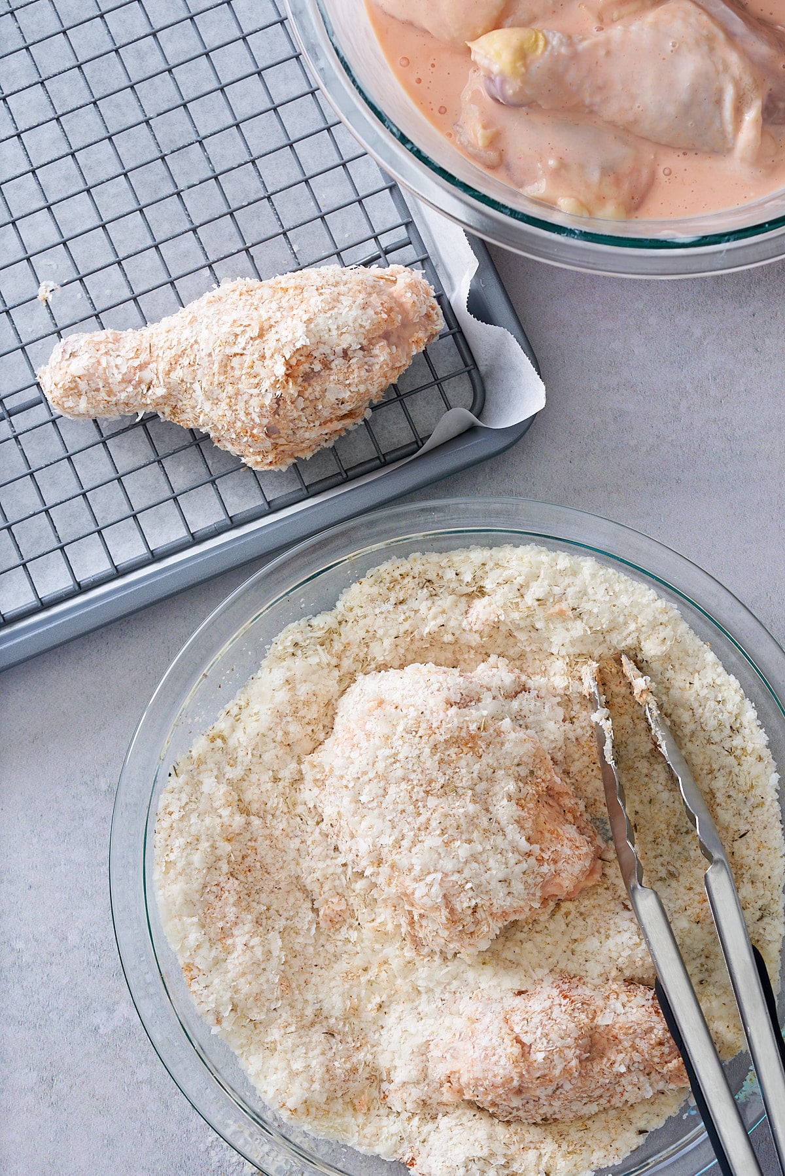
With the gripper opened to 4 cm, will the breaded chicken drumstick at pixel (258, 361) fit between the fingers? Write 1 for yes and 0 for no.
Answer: 0
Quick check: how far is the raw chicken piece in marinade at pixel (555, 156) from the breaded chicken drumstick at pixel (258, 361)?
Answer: 12.3 cm.
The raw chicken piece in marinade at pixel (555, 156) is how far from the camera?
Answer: 49.1 cm.
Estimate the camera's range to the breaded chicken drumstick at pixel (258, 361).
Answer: 53.0 cm.
